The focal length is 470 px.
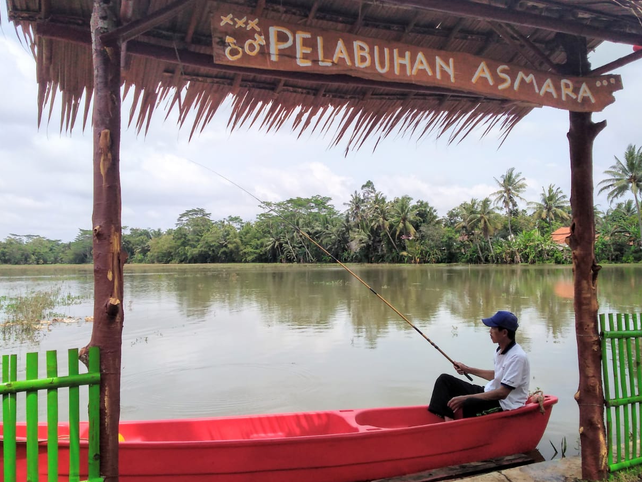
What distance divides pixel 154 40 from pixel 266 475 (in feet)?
9.44

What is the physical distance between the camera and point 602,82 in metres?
3.06

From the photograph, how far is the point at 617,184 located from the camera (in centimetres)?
3464

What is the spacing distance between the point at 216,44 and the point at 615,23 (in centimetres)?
248

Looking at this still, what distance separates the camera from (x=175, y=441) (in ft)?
9.93

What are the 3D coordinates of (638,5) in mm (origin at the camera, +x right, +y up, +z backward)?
(1782, 1323, -2626)

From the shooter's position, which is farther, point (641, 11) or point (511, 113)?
point (511, 113)

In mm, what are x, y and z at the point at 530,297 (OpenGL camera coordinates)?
(6894, -1868, -15457)

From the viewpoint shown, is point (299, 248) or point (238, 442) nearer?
point (238, 442)

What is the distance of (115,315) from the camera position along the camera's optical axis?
1971 millimetres

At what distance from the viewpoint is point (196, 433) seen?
364 cm

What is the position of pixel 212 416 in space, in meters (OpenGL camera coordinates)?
(-1.31, -2.13, -5.71)

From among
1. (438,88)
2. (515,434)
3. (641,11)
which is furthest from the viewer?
(515,434)

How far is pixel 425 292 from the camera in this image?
57.3 ft

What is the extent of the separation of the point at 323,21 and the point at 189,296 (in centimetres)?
1595

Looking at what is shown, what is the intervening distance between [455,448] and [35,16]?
3867 mm

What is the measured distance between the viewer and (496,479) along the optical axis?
3088mm

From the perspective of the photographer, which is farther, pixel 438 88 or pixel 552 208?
pixel 552 208

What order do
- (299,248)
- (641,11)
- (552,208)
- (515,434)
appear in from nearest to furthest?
1. (641,11)
2. (515,434)
3. (552,208)
4. (299,248)

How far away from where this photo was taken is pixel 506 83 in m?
2.86

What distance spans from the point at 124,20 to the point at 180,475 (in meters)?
2.70

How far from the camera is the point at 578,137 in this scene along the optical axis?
311cm

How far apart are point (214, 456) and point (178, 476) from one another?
27 centimetres
